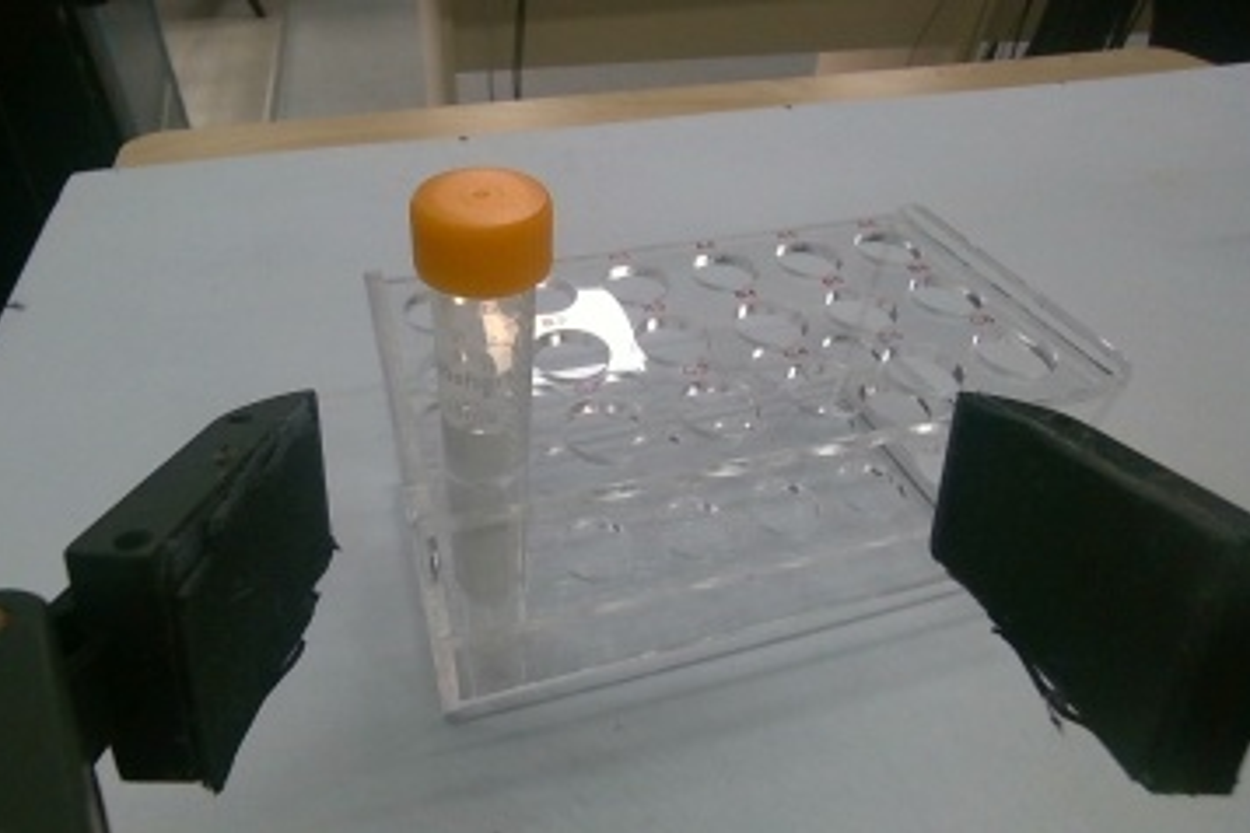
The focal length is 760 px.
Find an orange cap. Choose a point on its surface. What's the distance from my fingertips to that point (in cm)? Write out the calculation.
Where the fingertips would meet: at (620, 433), depth ≈ 11.2 cm
Orange cap: at (477, 208), depth ≈ 10.7 cm
Forward = object depth - fingertip depth = 10.7 - 11.2 = -0.5 cm
Right of the fingertips ≈ -2.0 cm
Down from the fingertips ≈ -3.2 cm
Distance = sqrt(forward^2 + right^2 + down^2) = sqrt((-0.5)^2 + (-2.0)^2 + (-3.2)^2) = 3.8 cm
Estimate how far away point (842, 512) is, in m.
0.174
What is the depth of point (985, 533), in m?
0.091
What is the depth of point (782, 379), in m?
0.162
